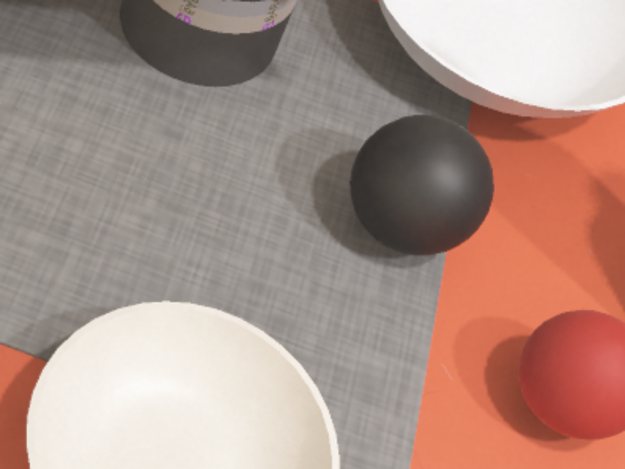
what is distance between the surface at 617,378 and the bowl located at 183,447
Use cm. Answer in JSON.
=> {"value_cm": 18.4}
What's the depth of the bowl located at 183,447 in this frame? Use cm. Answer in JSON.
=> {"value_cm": 48.0}
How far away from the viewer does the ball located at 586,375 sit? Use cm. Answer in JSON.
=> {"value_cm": 51.1}
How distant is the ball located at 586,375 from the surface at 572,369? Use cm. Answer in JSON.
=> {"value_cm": 0.6}
